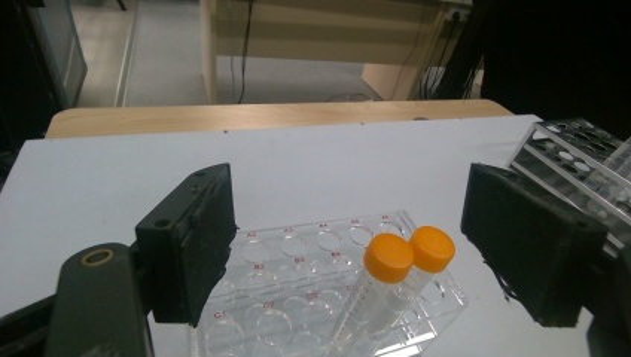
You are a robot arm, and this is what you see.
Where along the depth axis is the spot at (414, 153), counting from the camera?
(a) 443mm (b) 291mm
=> a
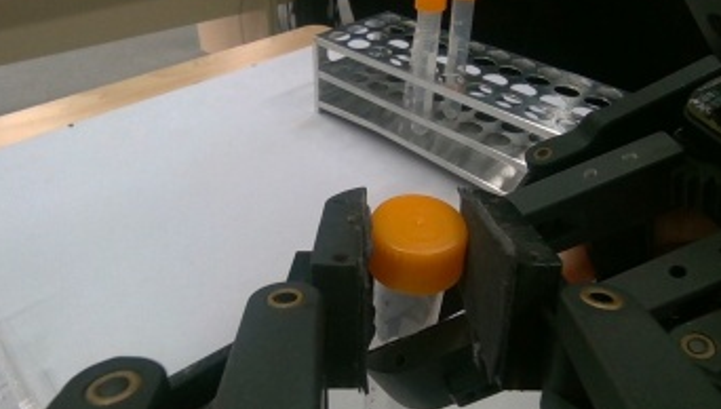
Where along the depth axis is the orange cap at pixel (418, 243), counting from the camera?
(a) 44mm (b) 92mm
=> b
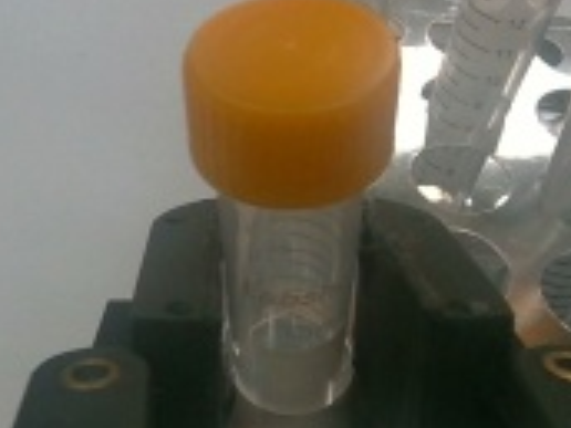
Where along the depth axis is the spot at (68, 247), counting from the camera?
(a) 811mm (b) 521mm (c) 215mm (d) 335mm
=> c
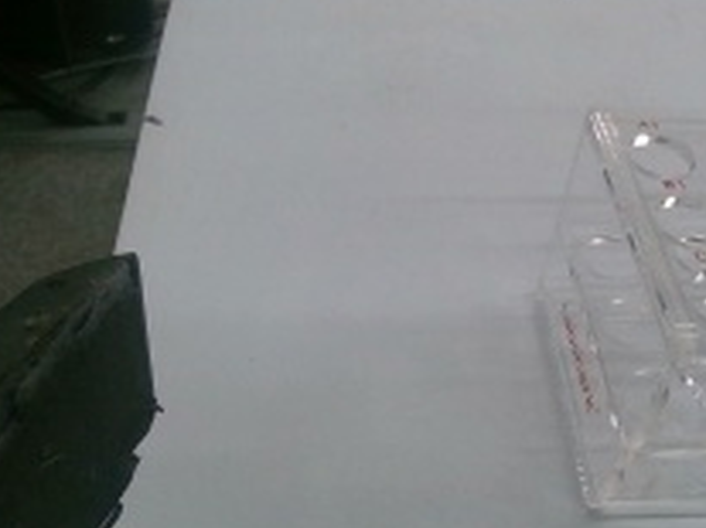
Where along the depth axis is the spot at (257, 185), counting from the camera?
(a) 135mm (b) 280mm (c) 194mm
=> b
